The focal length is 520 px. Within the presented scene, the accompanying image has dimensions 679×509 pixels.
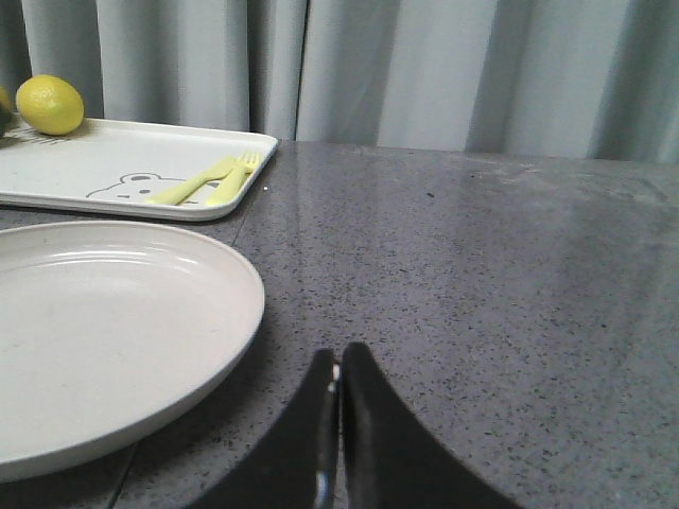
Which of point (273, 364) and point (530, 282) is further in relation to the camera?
point (530, 282)

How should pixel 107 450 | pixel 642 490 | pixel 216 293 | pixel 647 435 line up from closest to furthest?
pixel 107 450 < pixel 642 490 < pixel 647 435 < pixel 216 293

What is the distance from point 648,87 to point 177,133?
60.9cm

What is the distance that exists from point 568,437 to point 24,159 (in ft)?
1.74

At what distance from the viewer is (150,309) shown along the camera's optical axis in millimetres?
294

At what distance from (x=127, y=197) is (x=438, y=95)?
418 millimetres

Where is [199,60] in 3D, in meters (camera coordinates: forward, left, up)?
(0.665, 0.173, 0.229)

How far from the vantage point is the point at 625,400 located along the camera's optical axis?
255mm

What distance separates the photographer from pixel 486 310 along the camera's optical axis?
32.3 centimetres

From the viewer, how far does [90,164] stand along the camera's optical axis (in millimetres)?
522

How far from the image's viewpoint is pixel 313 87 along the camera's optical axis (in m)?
0.67

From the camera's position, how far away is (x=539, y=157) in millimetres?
695

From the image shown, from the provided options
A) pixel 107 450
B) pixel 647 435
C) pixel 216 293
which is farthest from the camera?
pixel 216 293

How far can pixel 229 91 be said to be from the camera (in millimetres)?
671

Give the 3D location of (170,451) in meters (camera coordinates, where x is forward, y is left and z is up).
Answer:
(0.207, 0.065, -0.082)

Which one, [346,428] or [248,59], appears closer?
[346,428]

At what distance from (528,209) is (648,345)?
0.722 feet

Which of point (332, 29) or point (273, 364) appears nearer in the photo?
point (273, 364)

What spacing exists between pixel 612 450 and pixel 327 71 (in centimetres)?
54.9

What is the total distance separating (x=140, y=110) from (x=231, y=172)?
269mm

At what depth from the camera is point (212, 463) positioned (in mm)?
203

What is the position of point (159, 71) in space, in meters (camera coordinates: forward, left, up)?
(0.697, 0.234, 0.226)

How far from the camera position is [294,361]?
0.26m
